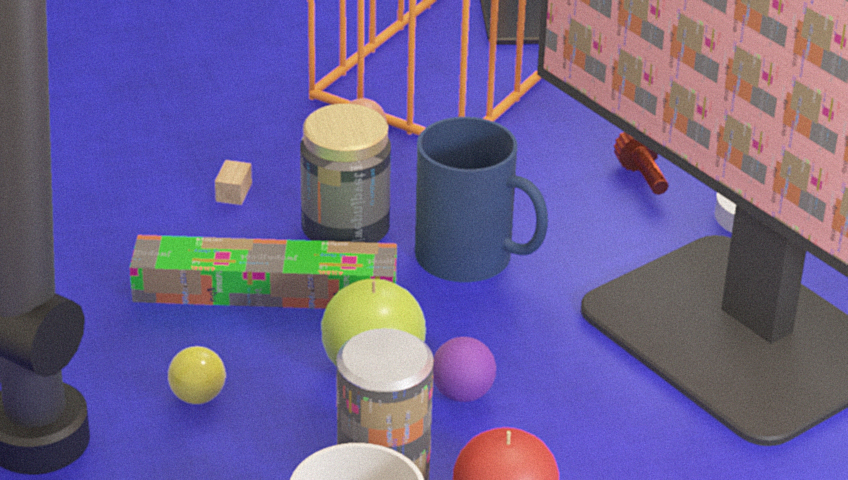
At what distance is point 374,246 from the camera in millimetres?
1613

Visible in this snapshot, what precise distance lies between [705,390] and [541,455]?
19.6 centimetres

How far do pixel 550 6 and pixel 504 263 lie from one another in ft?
0.699

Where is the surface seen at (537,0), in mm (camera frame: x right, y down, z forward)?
(114, -240, 2003)

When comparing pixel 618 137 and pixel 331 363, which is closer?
pixel 331 363

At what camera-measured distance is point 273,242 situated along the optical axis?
1.614 metres

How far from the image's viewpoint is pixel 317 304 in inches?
63.01

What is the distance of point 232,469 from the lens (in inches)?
57.05

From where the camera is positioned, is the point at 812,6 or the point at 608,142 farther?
the point at 608,142

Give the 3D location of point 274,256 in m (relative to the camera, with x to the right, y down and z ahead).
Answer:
(-0.119, 0.013, 1.599)

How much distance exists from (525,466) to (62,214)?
0.535 meters

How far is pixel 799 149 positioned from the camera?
144.4cm

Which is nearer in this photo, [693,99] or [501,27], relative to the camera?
[693,99]

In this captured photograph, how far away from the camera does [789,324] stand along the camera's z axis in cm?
156.7

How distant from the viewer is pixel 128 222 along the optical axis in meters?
1.694

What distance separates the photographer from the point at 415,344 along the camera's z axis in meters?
1.376

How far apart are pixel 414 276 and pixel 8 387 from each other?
0.374m
